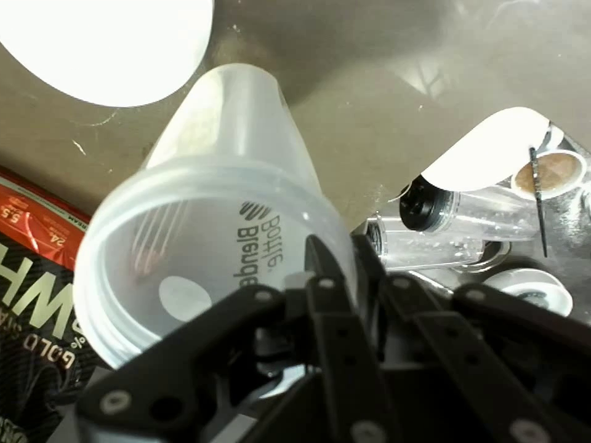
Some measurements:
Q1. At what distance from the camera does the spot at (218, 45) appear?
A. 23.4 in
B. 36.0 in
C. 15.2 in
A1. C.

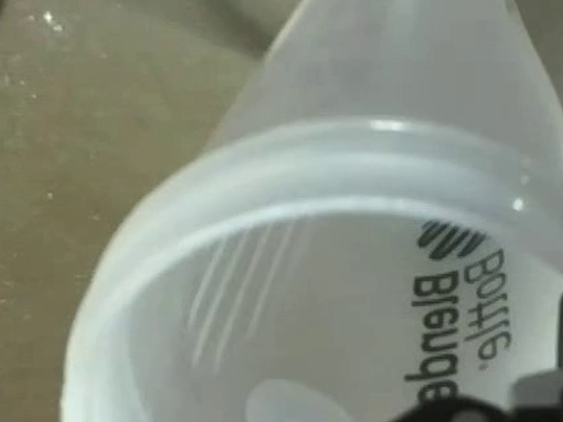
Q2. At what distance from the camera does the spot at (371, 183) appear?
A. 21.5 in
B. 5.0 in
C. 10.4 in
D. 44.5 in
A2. B.

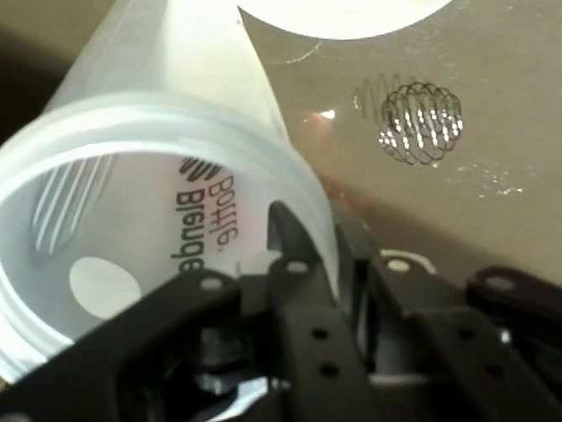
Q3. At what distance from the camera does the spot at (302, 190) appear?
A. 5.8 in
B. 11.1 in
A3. A.

